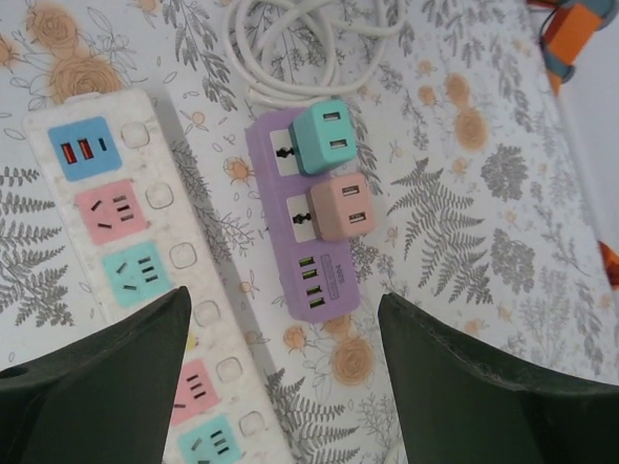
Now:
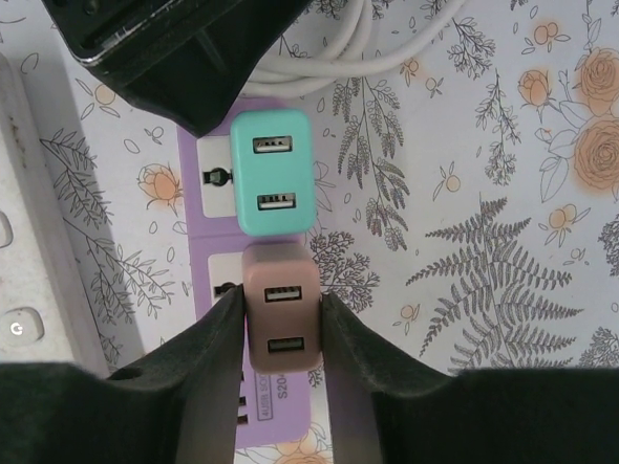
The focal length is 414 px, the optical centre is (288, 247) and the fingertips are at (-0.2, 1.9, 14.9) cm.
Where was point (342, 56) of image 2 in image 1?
[330, 84]
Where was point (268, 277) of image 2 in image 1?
[342, 182]
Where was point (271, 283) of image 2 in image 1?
[344, 185]
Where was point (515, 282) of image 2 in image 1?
[445, 206]
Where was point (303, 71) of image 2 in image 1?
[316, 92]
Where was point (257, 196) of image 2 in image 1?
[329, 142]
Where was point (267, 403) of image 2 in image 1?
[334, 287]
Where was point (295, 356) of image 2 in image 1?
[363, 223]
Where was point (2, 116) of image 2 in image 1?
[161, 128]
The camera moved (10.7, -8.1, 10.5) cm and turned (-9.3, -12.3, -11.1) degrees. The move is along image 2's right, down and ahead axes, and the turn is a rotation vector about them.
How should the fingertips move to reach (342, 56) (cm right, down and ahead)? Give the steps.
Same point in image 1: (330, 84)
Lens distortion: small
With the camera's turn undone = (330, 84) rotated by (9.3, 12.3, 11.1) degrees = (474, 11)
Shift in x = 474 - 342 = 132 px
Pixels from centre = 474 - 288 = 186 px
Depth = (focal length × move right - pixels from centre × move ahead) / shift = (414 × 10.7 - 186 × 10.5) / 132 = (4429.8 - 1953) / 132 = 2476.8 / 132 = 18.8 cm
Right of the camera = (x - centre x) × depth / focal length = (342 - 288) × 18.8 / 414 = 2.5 cm
Down from the camera = (y - centre y) × depth / focal length = (56 - 247) × 18.8 / 414 = -8.7 cm
From the fingertips = (right, down, depth) - fingertips = (2.5, -8.7, 18.8) - (-0.2, 1.9, 14.9) = (2.7, -10.6, 3.9) cm
Is that point where the fingertips would close? no
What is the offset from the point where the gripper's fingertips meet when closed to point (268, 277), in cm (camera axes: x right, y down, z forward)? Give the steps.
Same point in image 1: (342, 182)
Lens distortion: small
With the camera's turn undone = (342, 182) rotated by (9.3, 12.3, 11.1) degrees = (460, 127)
Shift in x = 460 - 268 = 192 px
Pixels from centre = 460 - 288 = 172 px
Depth = (focal length × move right - pixels from centre × move ahead) / shift = (414 × 10.7 - 172 × 10.5) / 192 = (4429.8 - 1806) / 192 = 2623.8 / 192 = 13.7 cm
Right of the camera = (x - centre x) × depth / focal length = (268 - 288) × 13.7 / 414 = -0.7 cm
Down from the camera = (y - centre y) × depth / focal length = (277 - 247) × 13.7 / 414 = 1.0 cm
From the fingertips = (right, down, depth) - fingertips = (-0.7, 1.0, 13.7) - (-0.2, 1.9, 14.9) = (-0.5, -0.9, -1.2) cm
Is that point where the fingertips would close? maybe
